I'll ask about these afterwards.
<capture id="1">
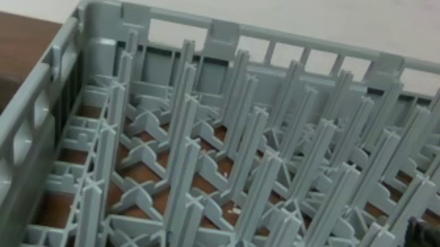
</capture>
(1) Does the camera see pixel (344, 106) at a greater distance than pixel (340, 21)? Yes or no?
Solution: No
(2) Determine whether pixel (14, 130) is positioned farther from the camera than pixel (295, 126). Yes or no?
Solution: No
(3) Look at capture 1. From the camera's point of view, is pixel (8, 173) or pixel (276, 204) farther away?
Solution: Pixel (276, 204)
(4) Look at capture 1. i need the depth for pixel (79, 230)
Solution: About 226 mm
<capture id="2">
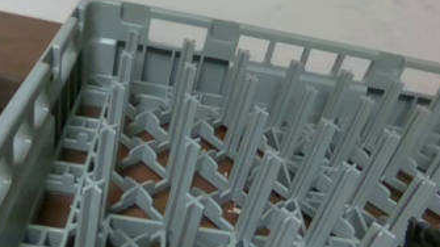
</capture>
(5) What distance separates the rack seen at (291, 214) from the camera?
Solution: About 240 mm
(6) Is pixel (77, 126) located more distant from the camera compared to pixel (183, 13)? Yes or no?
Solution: No
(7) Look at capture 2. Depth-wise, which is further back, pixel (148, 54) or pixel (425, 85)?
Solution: Pixel (425, 85)
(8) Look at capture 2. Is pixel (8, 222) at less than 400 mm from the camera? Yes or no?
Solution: Yes
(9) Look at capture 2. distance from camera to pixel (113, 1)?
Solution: About 417 mm
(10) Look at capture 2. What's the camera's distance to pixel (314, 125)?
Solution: About 473 mm
